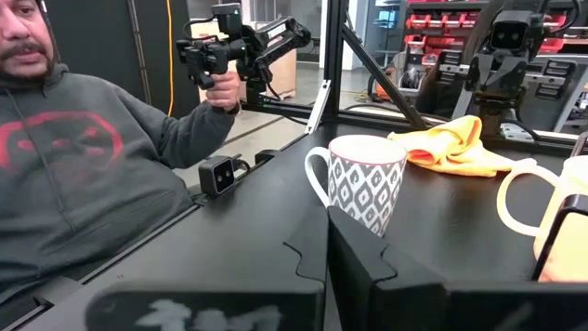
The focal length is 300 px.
<question>please estimate depth for the spot at column 29, row 282</question>
<answer>53.8 cm</answer>
<question>Need the farther of the spot at column 412, row 174 and the spot at column 377, row 14 from the camera.</question>
<answer>the spot at column 377, row 14</answer>
<question>What's the depth to the spot at column 549, row 191?</question>
<answer>46.0 cm</answer>
<question>depth of the spot at column 366, row 250</question>
<answer>7.0 cm</answer>
<question>From where the camera sits, does the spot at column 85, row 120 lie nearer than the spot at column 254, row 249? Reply YES or NO.</question>
<answer>NO</answer>
<question>Can you estimate how far the spot at column 549, row 191 is from the spot at column 412, row 174?</question>
<answer>20.1 cm</answer>
<question>I need the actual distance from the spot at column 29, row 282 to the spot at column 85, row 120, not the on-screen one.</question>
<answer>31.9 cm</answer>
